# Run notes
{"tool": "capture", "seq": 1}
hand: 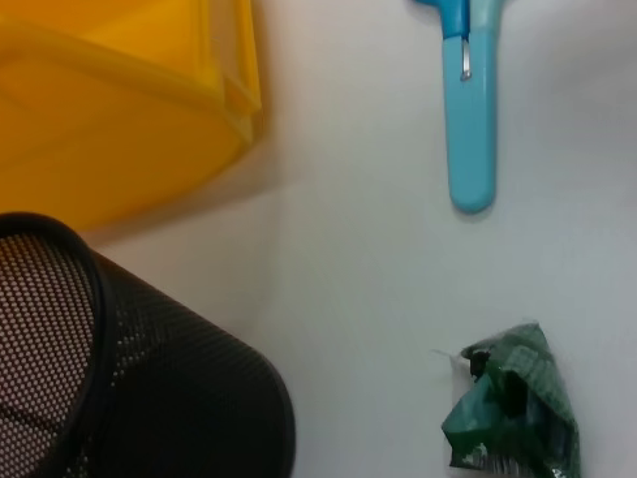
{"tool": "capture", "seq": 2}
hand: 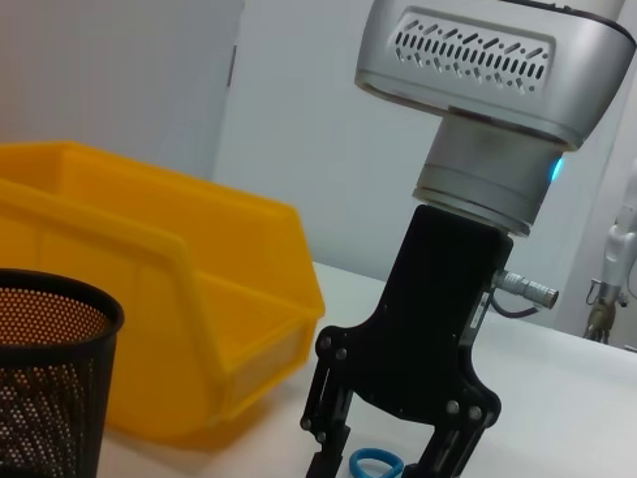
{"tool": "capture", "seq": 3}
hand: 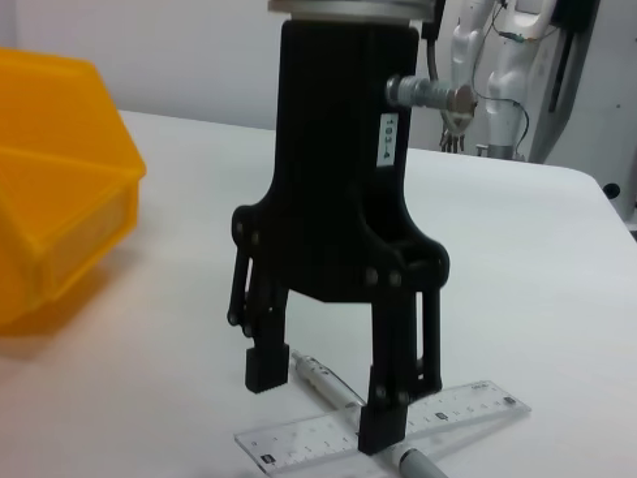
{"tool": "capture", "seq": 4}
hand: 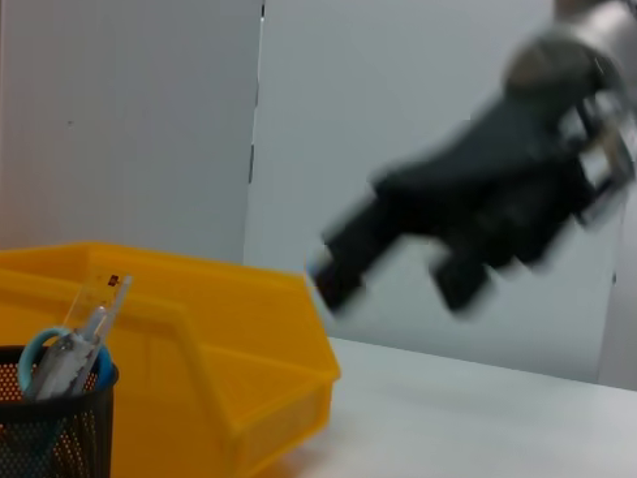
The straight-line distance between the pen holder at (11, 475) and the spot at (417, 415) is 39.6 centimeters.
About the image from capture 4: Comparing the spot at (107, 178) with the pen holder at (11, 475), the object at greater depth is the spot at (107, 178).
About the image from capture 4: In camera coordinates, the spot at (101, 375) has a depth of 34.6 centimeters.
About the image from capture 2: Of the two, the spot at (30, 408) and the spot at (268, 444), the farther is the spot at (268, 444).
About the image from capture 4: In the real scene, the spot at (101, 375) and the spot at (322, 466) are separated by 22.2 centimeters, point to point.
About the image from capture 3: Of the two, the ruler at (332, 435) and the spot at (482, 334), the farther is the spot at (482, 334).
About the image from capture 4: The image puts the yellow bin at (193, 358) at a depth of 41.1 centimeters.
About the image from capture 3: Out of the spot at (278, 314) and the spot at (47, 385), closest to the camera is the spot at (278, 314).
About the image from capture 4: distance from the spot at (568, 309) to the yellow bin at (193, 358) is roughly 52.0 centimeters
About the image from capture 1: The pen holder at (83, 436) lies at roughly 17.5 centimeters from the camera.
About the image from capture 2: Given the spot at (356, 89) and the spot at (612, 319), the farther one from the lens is the spot at (612, 319).
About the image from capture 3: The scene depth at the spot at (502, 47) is 185.2 centimeters.
